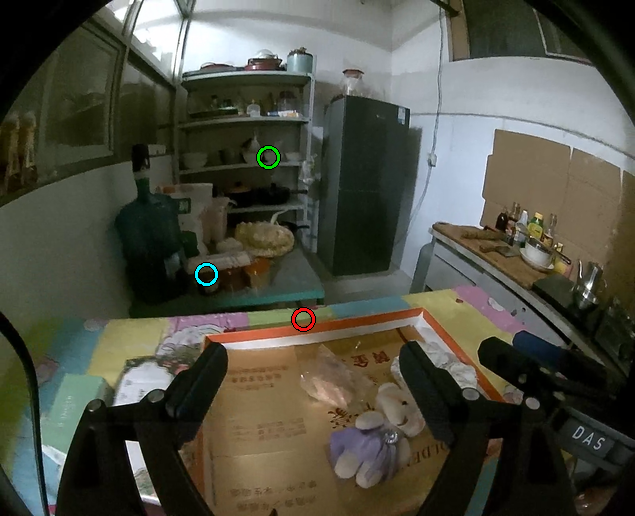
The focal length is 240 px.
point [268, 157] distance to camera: 1.62 metres
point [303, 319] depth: 0.35 metres
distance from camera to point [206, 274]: 0.86 metres
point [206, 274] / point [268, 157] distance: 1.16 metres
